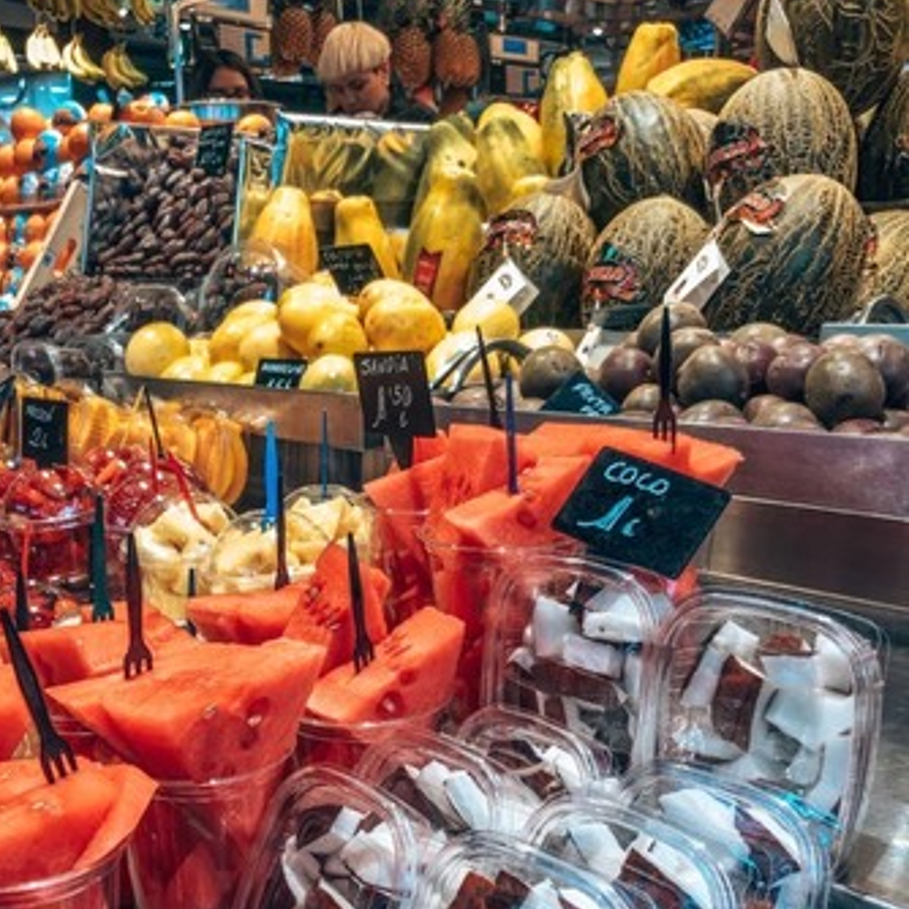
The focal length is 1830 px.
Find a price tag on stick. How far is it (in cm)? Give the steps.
Pixel: (640, 513)
Edge pixels: (567, 502), (717, 521)
Size in pixels = √((717 - 567)² + (521 - 502)²) = 151 px
Actual size ≈ 8.2 cm
Distance = focal length · actual size / size in pixels = 1830 · 8.2 / 151 = 99.4 cm
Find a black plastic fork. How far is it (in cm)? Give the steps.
Pixel: (36, 708)
Edge pixels: (4, 608), (63, 777)
Size in pixels = √((63 - 4)² + (777 - 608)²) = 179 px
Actual size ≈ 8.2 cm
Distance = focal length · actual size / size in pixels = 1830 · 8.2 / 179 = 83.8 cm
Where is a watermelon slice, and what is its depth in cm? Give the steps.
Pixel: (202, 708)
Edge pixels: (80, 722), (311, 687)
Size in pixels = √((311 - 80)² + (722 - 687)²) = 234 px
Actual size ≈ 11.2 cm
Distance = focal length · actual size / size in pixels = 1830 · 11.2 / 234 = 87.6 cm
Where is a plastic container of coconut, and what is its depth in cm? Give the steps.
Pixel: (771, 700)
Edge pixels: (662, 627), (872, 771)
Size in pixels = √((872 - 662)² + (771 - 627)²) = 255 px
Actual size ≈ 13.0 cm
Distance = focal length · actual size / size in pixels = 1830 · 13.0 / 255 = 93.3 cm
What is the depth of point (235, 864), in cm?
91.9
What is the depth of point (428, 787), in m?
0.89
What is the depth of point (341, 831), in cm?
85.9
